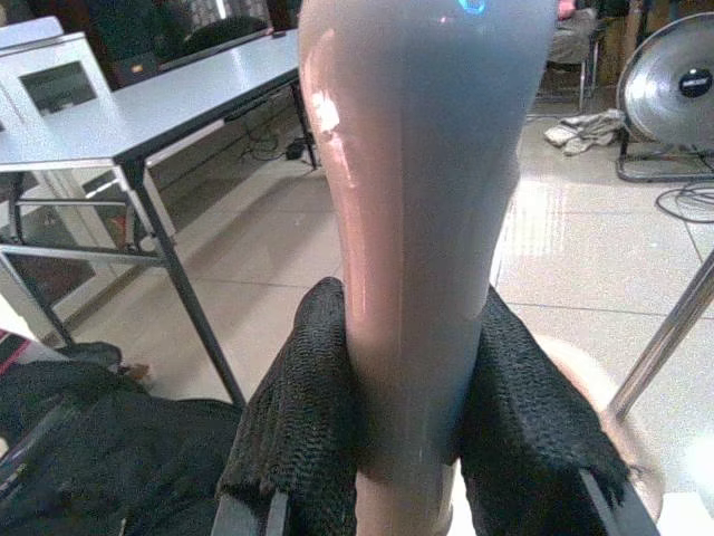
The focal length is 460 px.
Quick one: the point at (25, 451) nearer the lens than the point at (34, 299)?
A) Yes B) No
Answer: A) Yes
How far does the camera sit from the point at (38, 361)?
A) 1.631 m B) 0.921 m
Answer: B) 0.921 m
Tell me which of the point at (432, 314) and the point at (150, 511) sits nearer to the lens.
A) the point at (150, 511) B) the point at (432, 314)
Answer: B) the point at (432, 314)
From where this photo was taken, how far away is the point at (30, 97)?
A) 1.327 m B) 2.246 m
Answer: A) 1.327 m
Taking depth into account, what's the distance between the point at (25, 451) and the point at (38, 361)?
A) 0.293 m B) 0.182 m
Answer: B) 0.182 m
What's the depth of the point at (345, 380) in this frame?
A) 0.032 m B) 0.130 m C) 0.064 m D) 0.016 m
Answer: C) 0.064 m
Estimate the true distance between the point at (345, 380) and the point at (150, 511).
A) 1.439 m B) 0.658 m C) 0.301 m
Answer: B) 0.658 m
